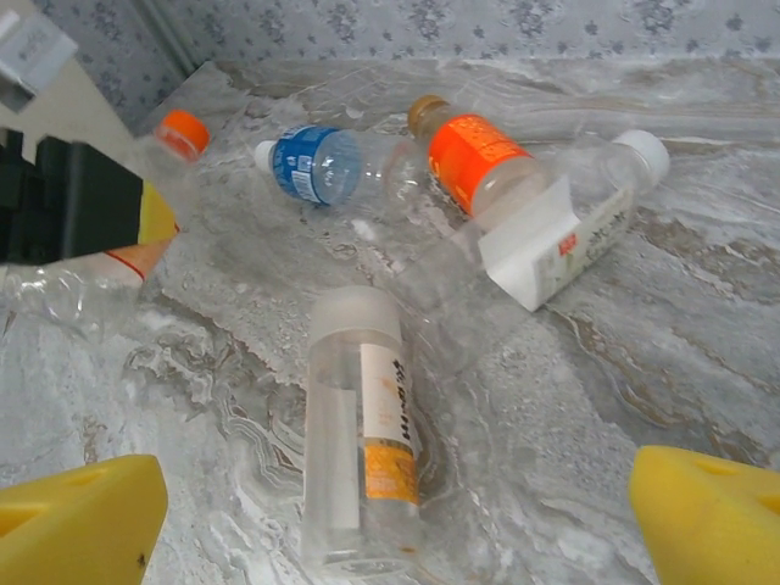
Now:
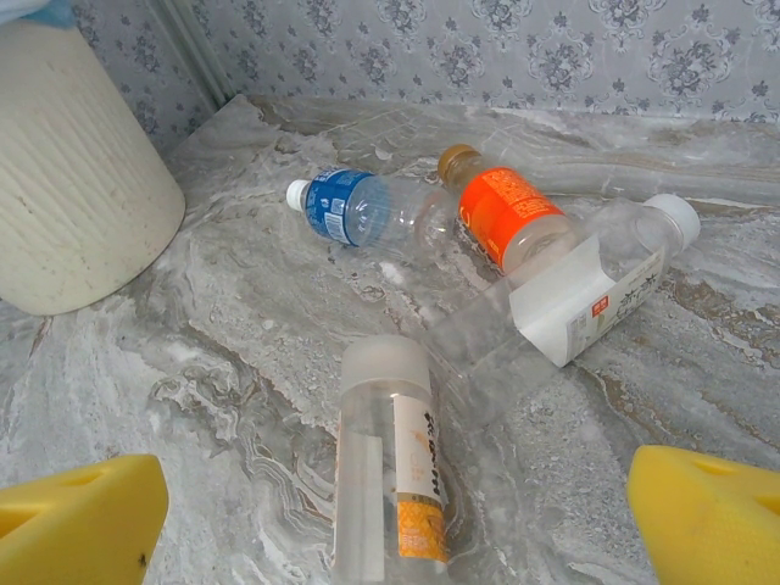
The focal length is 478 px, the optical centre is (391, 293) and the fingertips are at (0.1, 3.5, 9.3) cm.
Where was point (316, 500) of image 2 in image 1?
[292, 455]
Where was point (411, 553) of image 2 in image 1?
[378, 494]
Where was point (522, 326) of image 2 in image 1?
[492, 271]
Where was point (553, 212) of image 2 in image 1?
[521, 154]
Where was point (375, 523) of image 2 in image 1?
[348, 472]
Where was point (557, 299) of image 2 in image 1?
[526, 242]
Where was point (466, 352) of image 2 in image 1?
[438, 302]
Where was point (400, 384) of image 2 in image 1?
[368, 333]
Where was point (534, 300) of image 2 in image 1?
[504, 245]
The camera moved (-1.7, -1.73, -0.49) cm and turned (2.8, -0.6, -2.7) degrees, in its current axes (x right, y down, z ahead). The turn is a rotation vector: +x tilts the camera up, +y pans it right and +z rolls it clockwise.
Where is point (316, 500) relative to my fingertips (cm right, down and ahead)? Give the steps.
Same point in image 1: (292, 455)
Lens distortion: small
Corrected for the turn = (292, 455) rotated by (-2.8, 0.6, 2.7) degrees = (287, 476)
Shift in x = 287 - 316 = -29 px
Pixels from centre = 287 - 391 = -104 px
Depth = (focal length · move right - pixels from centre · move ahead) / shift = (478 · (-1.7) - (-104) · (-0.49)) / (-29) = (-812.6 - 50.96) / (-29) = -863.56 / (-29) = 29.8 cm
Right of the camera = (x - centre x) · depth / focal length = (316 - 391) · 29.8 / 478 = -4.7 cm
Down from the camera = (y - centre y) · depth / focal length = (500 - 293) · 29.8 / 478 = 12.9 cm
Offset = (right, down, depth) - fingertips = (-4.7, 12.9, 29.8) - (0.1, 3.5, 9.3) = (-4.8, 9.4, 20.5) cm
Between the fingers? no
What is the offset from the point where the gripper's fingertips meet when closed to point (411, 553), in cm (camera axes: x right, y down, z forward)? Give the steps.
Same point in image 1: (378, 494)
Lens distortion: small
Corrected for the turn = (378, 494) rotated by (-2.8, 0.6, 2.7) degrees = (373, 521)
Shift in x = 373 - 411 = -38 px
Pixels from centre = 373 - 391 = -18 px
Depth = (focal length · move right - pixels from centre · move ahead) / shift = (478 · (-1.7) - (-18) · (-0.49)) / (-38) = (-812.6 - 8.82) / (-38) = -821.42 / (-38) = 21.6 cm
Right of the camera ≈ 0.9 cm
Down from the camera ≈ 11.9 cm
Offset = (right, down, depth) - fingertips = (0.9, 11.9, 21.6) - (0.1, 3.5, 9.3) = (0.8, 8.4, 12.3) cm
Between the fingers? no
